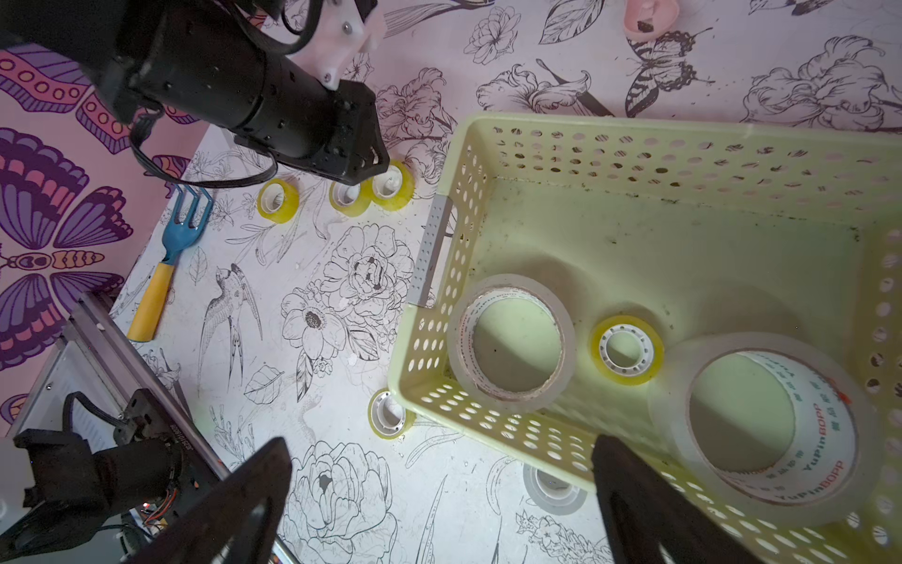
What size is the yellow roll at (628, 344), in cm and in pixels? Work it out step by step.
Real size ≈ 4.7 cm
Opposite edges: (611, 379), (641, 319)
Size in the image = √((641 − 611)² + (379 − 319)²) = 67 px
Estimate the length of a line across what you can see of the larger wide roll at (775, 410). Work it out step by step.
Real size ≈ 9.9 cm
Opposite edges: (724, 500), (811, 347)
Size in the image = √((811 − 724)² + (500 − 347)²) = 176 px
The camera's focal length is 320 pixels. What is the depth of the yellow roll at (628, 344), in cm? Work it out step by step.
Depth = focal length × real size ÷ size in the image = 320 × 4.7 ÷ 67 = 22.4 cm
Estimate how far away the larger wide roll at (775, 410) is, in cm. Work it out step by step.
Depth = focal length × real size ÷ size in the image = 320 × 9.9 ÷ 176 = 18.0 cm
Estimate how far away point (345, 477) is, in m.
0.31
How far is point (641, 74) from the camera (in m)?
0.29
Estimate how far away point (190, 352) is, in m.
0.41
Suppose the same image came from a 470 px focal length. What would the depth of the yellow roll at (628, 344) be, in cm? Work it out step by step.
Depth = focal length × real size ÷ size in the image = 470 × 4.7 ÷ 67 = 33.0 cm
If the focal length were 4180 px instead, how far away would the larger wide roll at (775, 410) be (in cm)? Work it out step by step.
Depth = focal length × real size ÷ size in the image = 4180 × 9.9 ÷ 176 = 235.1 cm
